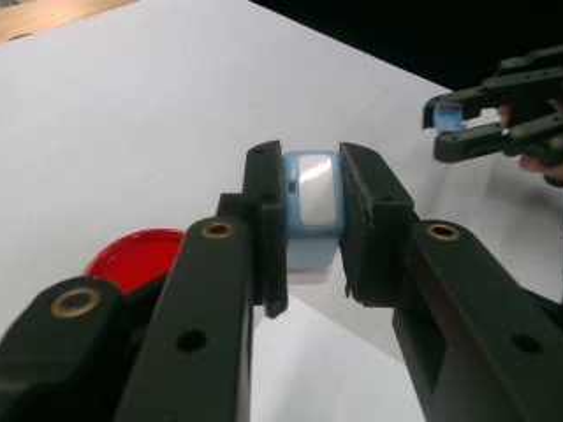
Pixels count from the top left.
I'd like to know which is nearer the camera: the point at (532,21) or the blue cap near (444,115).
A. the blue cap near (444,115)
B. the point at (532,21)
A
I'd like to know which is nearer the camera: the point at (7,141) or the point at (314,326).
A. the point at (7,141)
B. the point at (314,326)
B
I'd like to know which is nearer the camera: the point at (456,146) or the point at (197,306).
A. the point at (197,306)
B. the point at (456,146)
A
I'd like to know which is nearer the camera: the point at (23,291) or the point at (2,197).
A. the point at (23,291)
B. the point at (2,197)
A
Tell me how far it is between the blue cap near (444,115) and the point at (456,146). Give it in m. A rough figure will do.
0.03 m
